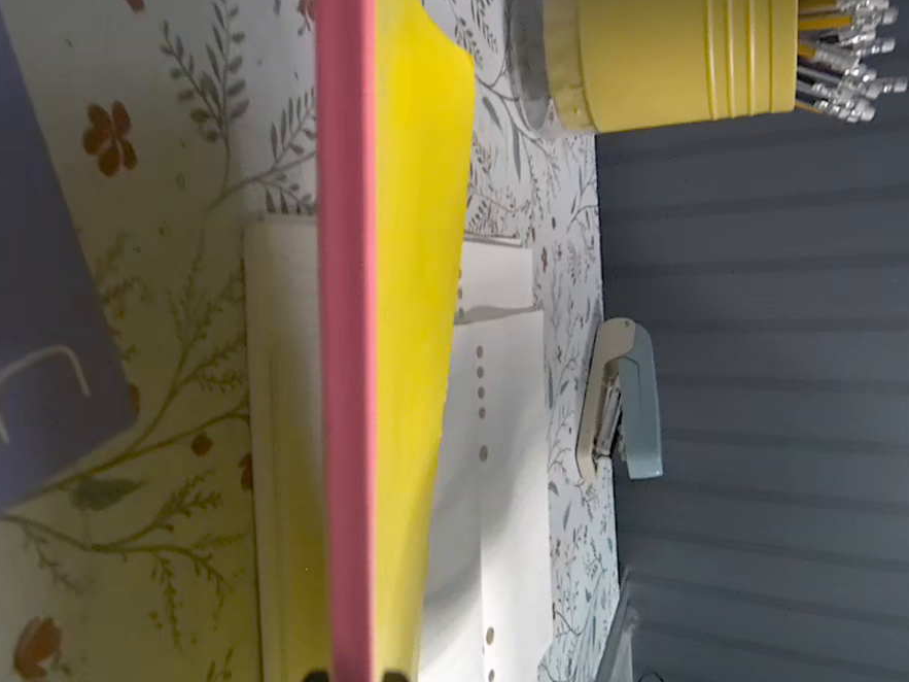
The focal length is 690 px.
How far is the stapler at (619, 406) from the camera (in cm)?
64.1
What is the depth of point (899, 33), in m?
0.604
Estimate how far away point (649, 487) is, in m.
0.784
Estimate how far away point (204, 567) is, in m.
0.197
